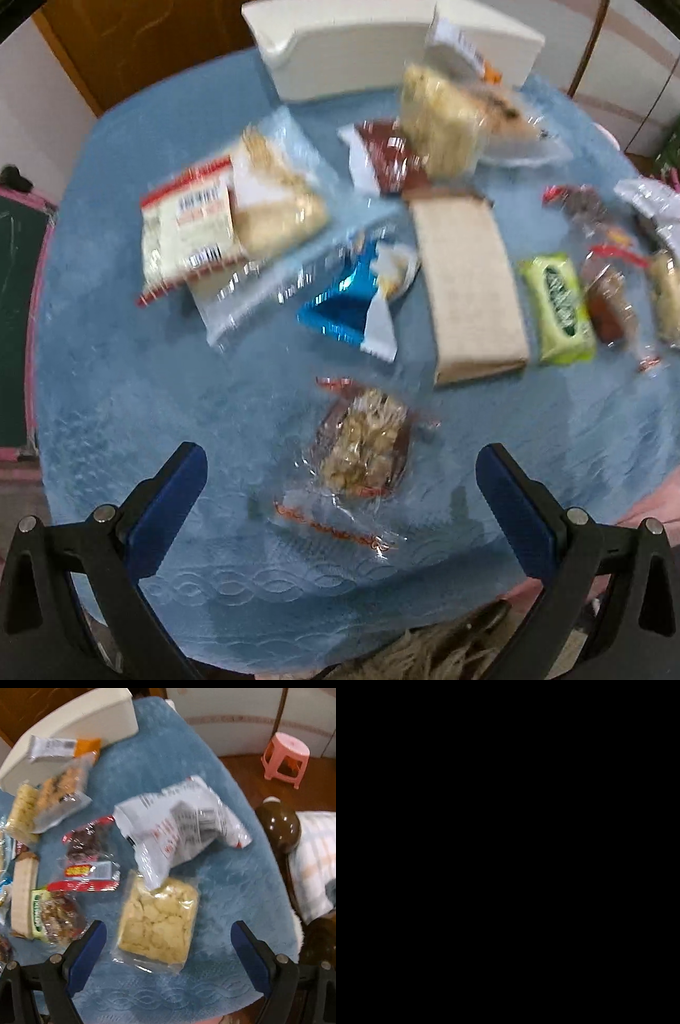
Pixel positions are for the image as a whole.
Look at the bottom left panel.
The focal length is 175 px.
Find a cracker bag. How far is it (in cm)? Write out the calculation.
Pixel: (159, 920)
Edge pixels: (121, 916), (192, 932)
Apparent span = √((192 − 121)² + (932 − 916)²) = 73 px
Real span ≈ 5.7 cm
Distance = focal length × real span ÷ apparent span = 175 × 5.7 ÷ 73 = 13.7 cm
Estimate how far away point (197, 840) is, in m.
0.13
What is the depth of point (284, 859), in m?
0.32
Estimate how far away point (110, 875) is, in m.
0.16
